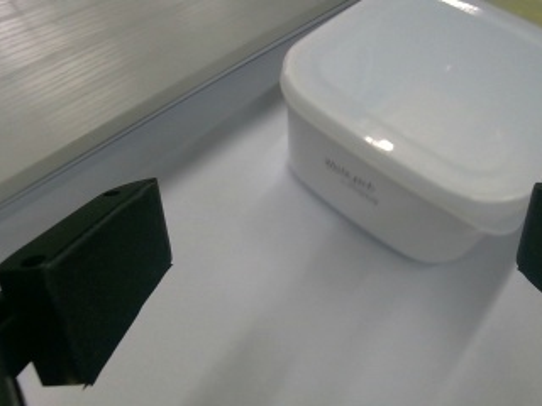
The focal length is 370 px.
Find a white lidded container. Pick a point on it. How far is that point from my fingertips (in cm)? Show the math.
Where the fingertips would meet: at (351, 224), depth ≈ 11.2 cm
White lidded container: at (442, 127), depth ≈ 13.8 cm
Ahead = object depth - fingertip depth = 13.8 - 11.2 = 2.6 cm
Right of the fingertips ≈ 3.7 cm
Down from the fingertips ≈ -3.5 cm
Straight-line distance = sqrt(ahead^2 + right^2 + down^2) = sqrt(2.6^2 + 3.7^2 + (-3.5)^2) = 5.7 cm
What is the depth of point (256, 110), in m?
0.222
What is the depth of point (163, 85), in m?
0.204
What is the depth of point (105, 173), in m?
0.188
